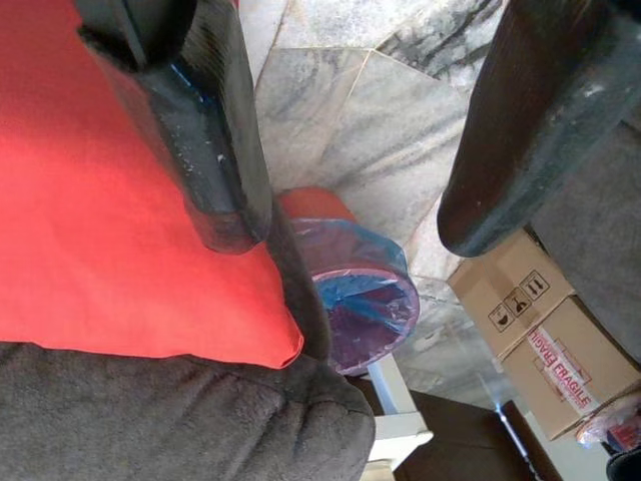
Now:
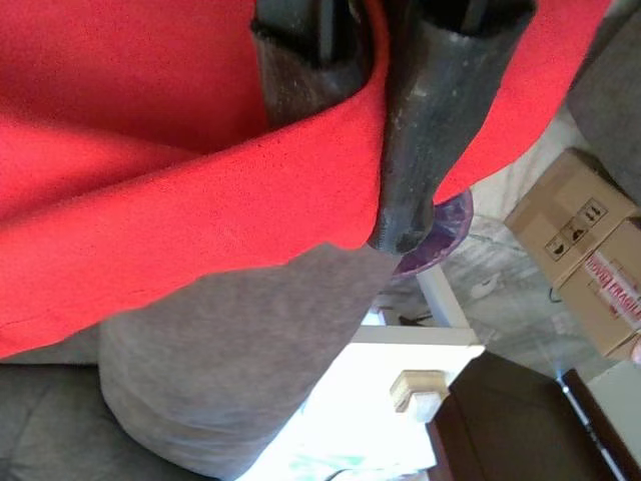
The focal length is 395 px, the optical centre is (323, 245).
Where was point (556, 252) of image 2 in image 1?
[500, 322]
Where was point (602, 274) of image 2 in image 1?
[546, 352]
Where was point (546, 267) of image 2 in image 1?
[490, 337]
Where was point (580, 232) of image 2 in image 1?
[523, 305]
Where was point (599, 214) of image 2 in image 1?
[542, 289]
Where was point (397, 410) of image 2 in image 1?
out of view
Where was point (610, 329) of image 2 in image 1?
[555, 411]
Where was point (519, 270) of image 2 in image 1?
[462, 322]
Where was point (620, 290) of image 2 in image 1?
[565, 372]
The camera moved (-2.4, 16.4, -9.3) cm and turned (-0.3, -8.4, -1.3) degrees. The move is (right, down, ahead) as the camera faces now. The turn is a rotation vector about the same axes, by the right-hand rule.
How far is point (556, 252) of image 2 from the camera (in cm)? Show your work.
Same point in image 1: (500, 322)
Lens distortion: small
With the camera's turn undone = (500, 322) rotated by (0.3, 8.4, 1.3) degrees = (573, 331)
Parallax in y = 331 - 252 = 79 px
Pixels from centre = 331 - 245 = 86 px
Depth = (focal length * move down - pixels from centre * move ahead) / parallax = (395 * 16.4 - 86 * (-9.3)) / 79 = (6478 - (-799.8)) / 79 = 7277.8 / 79 = 92.1 cm
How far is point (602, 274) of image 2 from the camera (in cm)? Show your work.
Same point in image 1: (546, 352)
Lens distortion: small
With the camera's turn undone = (546, 352) rotated by (0.3, 8.4, 1.3) degrees = (627, 367)
Parallax in y = 367 - 274 = 93 px
Pixels from centre = 367 - 245 = 122 px
Depth = (focal length * move down - pixels from centre * move ahead) / parallax = (395 * 16.4 - 122 * (-9.3)) / 93 = (6478 - (-1134.6)) / 93 = 7612.6 / 93 = 81.9 cm
